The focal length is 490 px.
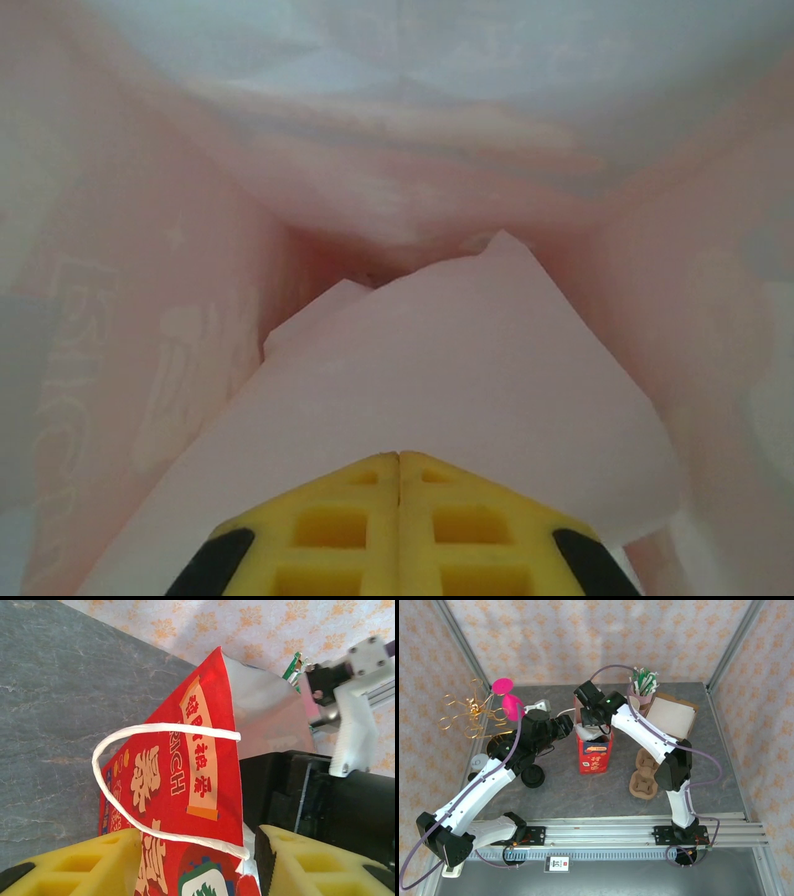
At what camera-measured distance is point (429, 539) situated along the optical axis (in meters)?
0.062

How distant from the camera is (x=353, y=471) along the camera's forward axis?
8.1 centimetres

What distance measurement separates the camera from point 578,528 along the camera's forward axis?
6.5 centimetres

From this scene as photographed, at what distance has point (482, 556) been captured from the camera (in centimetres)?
5.9

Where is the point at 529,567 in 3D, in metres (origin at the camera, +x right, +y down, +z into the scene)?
(0.015, 0.033, 0.058)

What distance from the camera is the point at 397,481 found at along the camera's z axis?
0.078m

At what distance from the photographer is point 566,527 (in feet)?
0.212

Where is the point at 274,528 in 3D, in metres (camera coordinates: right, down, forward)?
(-0.017, 0.031, 0.064)

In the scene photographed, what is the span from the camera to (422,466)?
8.3 cm

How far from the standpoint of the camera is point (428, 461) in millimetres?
85

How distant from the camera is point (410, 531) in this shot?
0.064m

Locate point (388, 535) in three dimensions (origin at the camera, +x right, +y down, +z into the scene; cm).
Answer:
(-0.2, 3.2, 6.3)
